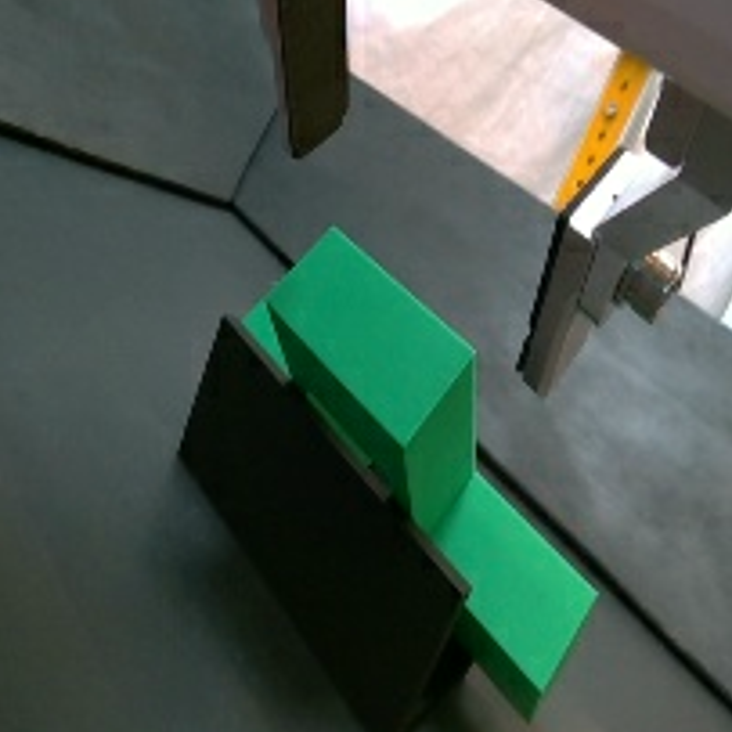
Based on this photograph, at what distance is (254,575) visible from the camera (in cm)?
20.3

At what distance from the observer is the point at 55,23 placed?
16.44 inches

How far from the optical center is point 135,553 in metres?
0.182

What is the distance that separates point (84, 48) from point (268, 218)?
0.594 feet

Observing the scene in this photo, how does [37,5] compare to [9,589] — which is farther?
[37,5]

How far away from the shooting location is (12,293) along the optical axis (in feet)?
0.829

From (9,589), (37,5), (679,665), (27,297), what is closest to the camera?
(9,589)

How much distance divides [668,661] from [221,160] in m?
0.474

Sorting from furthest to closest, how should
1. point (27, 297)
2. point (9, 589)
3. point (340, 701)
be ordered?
point (27, 297) → point (340, 701) → point (9, 589)

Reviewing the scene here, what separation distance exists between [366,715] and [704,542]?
11.06 inches

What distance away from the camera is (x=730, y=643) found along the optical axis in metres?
0.328

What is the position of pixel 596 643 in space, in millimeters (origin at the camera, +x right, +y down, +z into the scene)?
(122, 110, 296)

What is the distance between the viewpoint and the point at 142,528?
19.1 centimetres

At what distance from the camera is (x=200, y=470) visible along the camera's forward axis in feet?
0.734

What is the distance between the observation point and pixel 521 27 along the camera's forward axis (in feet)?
1.960

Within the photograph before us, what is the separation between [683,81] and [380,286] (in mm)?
114

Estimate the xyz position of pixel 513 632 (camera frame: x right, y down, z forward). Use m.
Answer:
(0.046, 0.063, 0.177)

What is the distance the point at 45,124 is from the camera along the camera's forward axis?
40.5cm

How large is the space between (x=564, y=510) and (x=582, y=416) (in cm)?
6.0

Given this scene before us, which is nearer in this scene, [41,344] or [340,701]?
[340,701]

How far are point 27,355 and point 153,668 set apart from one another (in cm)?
12.3

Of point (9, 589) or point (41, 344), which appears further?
point (41, 344)

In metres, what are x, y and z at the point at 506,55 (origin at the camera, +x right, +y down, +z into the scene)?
(0.155, -0.256, 0.608)
